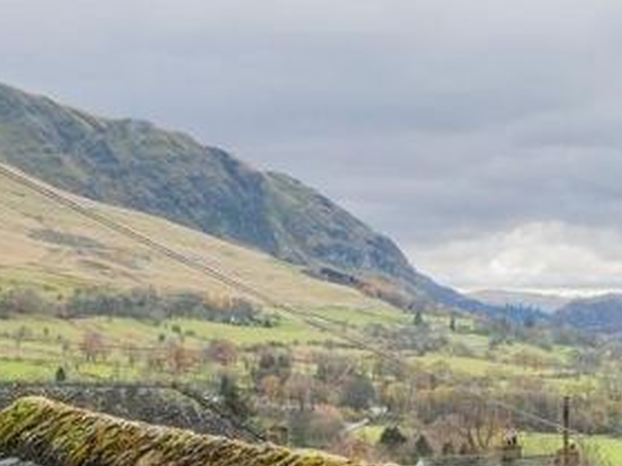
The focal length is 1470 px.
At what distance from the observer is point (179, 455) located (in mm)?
5649

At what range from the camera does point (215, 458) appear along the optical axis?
5423 mm

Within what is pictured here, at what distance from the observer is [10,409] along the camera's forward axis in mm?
7523

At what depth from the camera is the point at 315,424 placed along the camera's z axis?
7211 cm

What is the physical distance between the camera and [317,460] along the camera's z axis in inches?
194

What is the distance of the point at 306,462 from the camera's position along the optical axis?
495cm

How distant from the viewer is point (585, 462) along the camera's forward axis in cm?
5199
